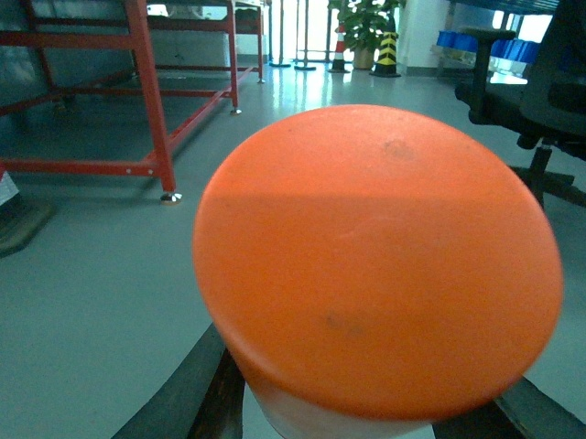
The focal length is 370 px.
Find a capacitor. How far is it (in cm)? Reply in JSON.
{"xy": [375, 256], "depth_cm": 6.7}
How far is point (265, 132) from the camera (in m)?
0.08
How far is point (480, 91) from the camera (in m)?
1.22
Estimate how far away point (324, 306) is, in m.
0.06
